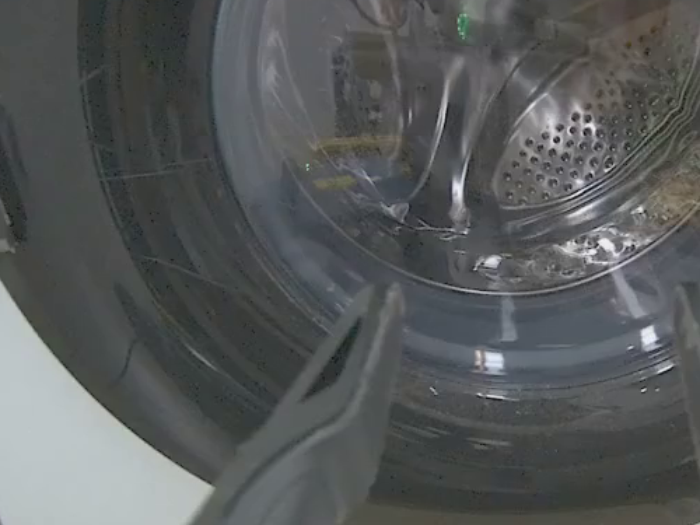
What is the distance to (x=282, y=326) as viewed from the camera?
371mm

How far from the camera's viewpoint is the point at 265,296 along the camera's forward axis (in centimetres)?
36.8

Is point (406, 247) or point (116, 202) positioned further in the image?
point (406, 247)

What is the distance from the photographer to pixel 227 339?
36.1 centimetres

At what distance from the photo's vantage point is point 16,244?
1.068 feet

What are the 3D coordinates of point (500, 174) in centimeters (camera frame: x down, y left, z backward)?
(-4.8, -7.9, -36.6)

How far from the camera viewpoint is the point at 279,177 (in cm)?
36.1

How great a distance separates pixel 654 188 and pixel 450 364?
0.501ft

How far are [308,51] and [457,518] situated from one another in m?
0.260

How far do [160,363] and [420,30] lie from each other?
7.86 inches

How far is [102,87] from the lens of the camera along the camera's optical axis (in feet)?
1.017

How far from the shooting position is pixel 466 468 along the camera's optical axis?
37.6 cm

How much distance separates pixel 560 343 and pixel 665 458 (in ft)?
0.290

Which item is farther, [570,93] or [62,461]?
[62,461]

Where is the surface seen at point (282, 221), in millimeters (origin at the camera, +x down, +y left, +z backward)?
(-20, 33, -368)

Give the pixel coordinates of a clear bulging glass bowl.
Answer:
(529,58)

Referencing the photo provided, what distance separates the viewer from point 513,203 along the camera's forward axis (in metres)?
0.373

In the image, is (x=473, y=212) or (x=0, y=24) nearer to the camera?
(x=0, y=24)
